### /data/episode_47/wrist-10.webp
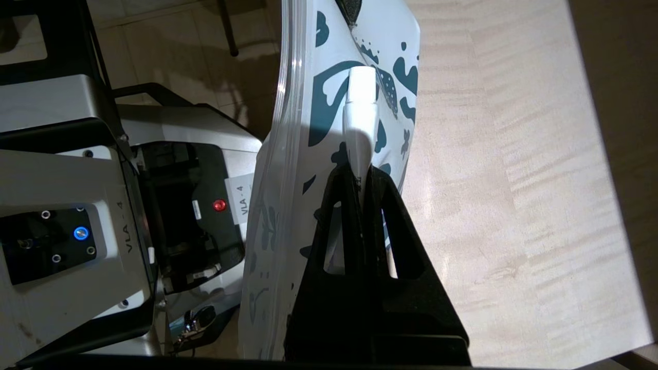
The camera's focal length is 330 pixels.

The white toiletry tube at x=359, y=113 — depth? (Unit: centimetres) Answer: It's roughly 10.8cm from the lens.
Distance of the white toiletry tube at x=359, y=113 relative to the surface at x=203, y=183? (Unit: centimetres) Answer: roughly 67.8cm
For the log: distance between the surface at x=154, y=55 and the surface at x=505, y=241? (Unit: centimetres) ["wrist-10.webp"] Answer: Estimated: 105.6cm.
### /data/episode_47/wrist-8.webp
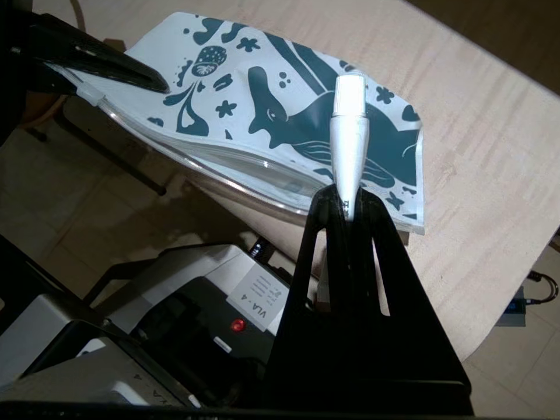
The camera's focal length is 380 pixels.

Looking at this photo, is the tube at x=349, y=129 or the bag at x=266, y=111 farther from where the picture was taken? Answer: The bag is more distant.
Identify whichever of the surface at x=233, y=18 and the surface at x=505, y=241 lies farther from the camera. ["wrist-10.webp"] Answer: The surface at x=233, y=18, I'd say.
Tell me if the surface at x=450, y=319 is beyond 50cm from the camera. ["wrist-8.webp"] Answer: Nope.
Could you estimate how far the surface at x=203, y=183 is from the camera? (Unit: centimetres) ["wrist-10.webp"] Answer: 72.0cm or so.
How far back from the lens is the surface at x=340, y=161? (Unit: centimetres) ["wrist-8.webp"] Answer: Maybe 11.2cm.
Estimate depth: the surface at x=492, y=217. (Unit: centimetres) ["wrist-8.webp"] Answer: 25.4cm.
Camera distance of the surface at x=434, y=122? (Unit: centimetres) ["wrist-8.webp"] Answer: Estimated at 27.0cm.
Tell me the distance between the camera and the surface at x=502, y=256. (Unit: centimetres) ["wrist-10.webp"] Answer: It's 24.1cm away.
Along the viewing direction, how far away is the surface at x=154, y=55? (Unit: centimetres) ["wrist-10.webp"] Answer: 95.9cm, roughly.
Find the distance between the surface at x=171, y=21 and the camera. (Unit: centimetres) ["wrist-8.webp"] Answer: Around 26.7cm.
